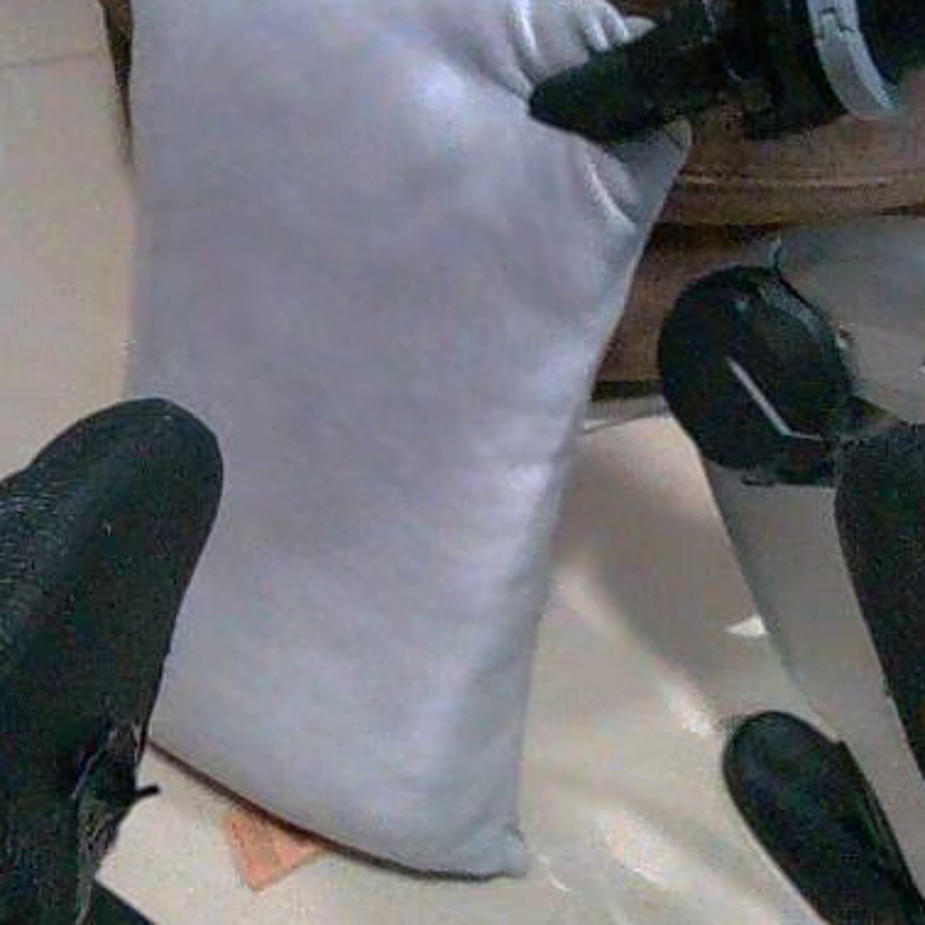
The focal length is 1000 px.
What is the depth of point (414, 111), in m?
0.378
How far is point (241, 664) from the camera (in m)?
0.492
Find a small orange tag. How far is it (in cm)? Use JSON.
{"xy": [272, 850], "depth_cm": 53.8}
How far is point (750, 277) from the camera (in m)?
0.383
